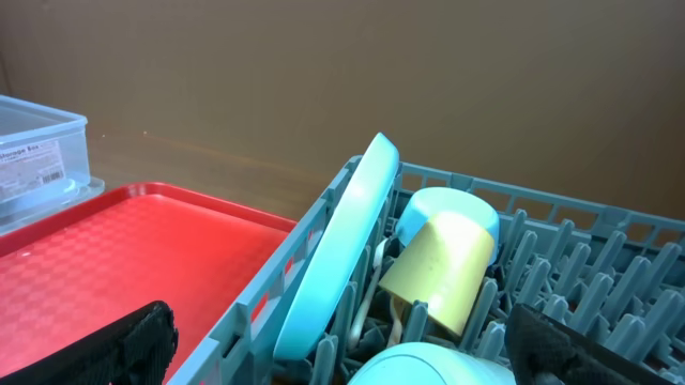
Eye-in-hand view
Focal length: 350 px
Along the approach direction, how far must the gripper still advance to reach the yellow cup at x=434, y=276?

~13.9 cm

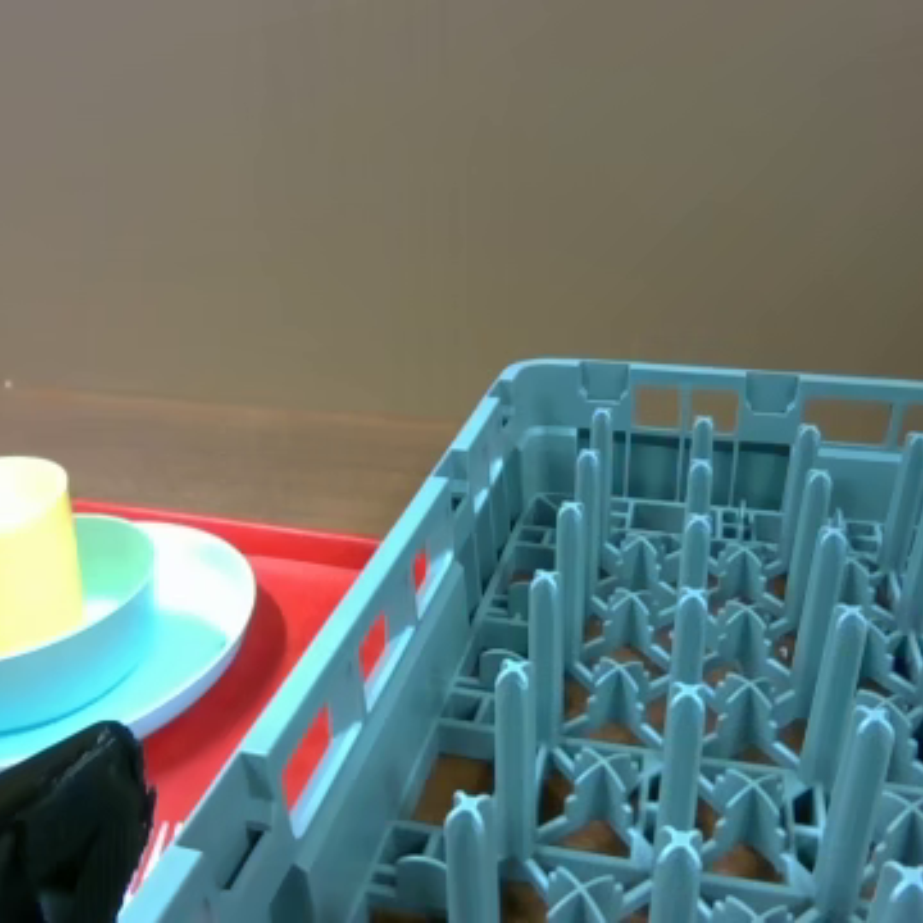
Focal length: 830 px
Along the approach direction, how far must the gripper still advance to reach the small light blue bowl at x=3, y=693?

~17.9 cm

